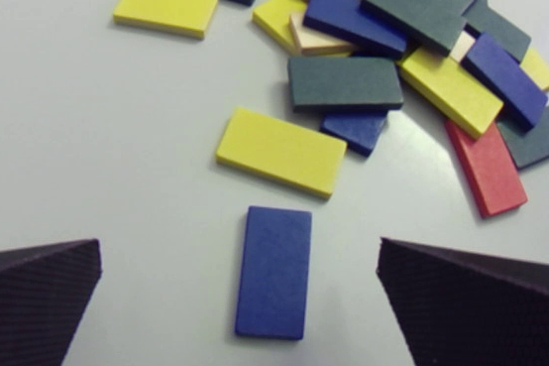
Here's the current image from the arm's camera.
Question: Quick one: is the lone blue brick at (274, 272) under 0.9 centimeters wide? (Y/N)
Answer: N

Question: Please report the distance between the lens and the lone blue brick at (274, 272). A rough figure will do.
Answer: 14 centimeters

